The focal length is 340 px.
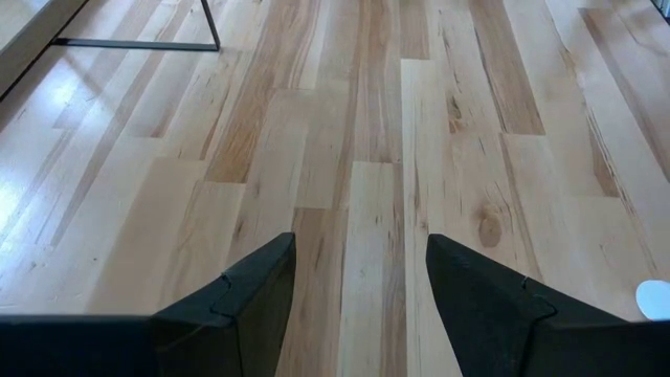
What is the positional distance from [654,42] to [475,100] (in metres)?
0.24

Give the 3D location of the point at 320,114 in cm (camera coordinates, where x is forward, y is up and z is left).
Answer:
(32.6, 7.4, 1.6)

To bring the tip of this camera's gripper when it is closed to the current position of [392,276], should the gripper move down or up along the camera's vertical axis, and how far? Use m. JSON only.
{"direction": "down", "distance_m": 0.042}

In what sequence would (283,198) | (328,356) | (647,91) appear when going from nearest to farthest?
(328,356)
(283,198)
(647,91)

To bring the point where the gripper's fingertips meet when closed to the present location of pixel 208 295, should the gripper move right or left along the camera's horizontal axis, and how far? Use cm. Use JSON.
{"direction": "left", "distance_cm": 3.5}

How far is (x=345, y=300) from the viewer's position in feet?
0.77

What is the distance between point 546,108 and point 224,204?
0.31 metres

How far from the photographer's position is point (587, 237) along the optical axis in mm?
255

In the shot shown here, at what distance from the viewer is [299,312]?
0.23 meters

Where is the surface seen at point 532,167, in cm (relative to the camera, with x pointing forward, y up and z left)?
(29.1, 2.1, -16.8)

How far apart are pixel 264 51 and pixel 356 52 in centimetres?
10.3

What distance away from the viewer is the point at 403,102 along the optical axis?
334 millimetres

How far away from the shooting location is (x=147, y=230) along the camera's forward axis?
26.3 cm

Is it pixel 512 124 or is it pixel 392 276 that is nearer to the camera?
pixel 392 276

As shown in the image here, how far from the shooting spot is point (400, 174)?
288 millimetres

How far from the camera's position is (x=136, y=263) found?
0.25 meters

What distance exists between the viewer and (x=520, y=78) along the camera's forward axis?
0.35 metres

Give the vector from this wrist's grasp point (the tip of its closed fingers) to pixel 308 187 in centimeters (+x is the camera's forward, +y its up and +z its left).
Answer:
(17.3, 2.2, 3.4)

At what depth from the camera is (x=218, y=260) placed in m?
0.25

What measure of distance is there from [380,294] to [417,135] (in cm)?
15.0

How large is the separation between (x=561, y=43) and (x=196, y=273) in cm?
44.4

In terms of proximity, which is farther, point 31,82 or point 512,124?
point 31,82

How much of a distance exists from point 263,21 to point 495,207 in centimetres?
33.9

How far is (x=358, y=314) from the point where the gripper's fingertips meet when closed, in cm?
13.5

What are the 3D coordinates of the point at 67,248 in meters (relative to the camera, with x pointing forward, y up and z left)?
(0.256, -0.044, 0.206)

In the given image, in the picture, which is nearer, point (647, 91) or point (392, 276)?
point (392, 276)

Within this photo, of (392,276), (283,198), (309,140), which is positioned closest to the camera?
(392,276)
